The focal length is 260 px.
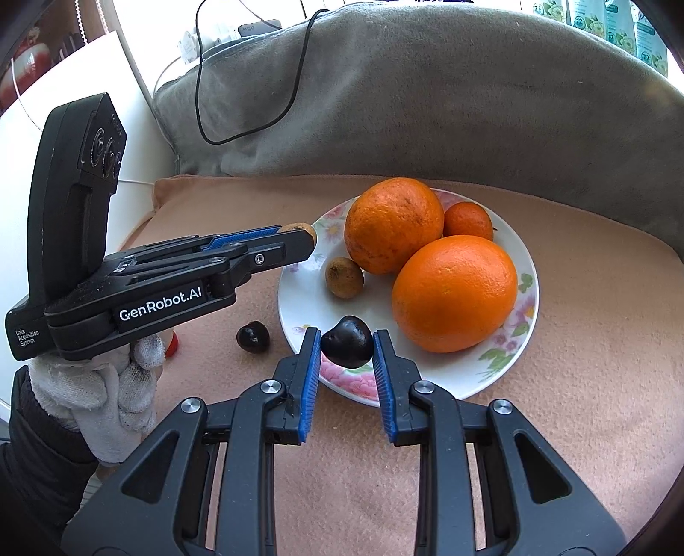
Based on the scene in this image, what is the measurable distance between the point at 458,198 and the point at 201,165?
1.334 ft

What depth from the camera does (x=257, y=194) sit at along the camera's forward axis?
0.324 meters

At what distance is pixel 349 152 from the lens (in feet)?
0.777

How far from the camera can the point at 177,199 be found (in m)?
0.388

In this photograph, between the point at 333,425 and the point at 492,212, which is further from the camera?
the point at 492,212

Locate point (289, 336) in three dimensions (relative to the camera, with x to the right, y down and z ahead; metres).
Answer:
(-0.034, 0.040, 0.154)

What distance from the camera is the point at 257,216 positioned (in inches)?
11.64

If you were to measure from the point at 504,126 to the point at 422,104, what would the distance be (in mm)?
71

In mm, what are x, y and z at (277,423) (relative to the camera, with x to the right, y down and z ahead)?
(-20, 45, 66)

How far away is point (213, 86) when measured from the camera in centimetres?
22.7

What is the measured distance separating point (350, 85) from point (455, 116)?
0.091m

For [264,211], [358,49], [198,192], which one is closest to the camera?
[358,49]

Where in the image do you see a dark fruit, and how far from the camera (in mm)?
[347, 347], 113 mm

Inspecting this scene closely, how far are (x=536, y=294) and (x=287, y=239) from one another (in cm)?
15.6

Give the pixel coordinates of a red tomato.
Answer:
[172, 343]

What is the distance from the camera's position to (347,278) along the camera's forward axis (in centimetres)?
18.1

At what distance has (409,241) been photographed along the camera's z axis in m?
0.154

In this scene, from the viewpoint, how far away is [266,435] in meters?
0.061

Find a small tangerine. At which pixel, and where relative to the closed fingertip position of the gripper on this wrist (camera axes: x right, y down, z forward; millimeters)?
(468,220), offset (81, -69, 29)

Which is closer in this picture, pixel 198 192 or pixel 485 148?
pixel 485 148
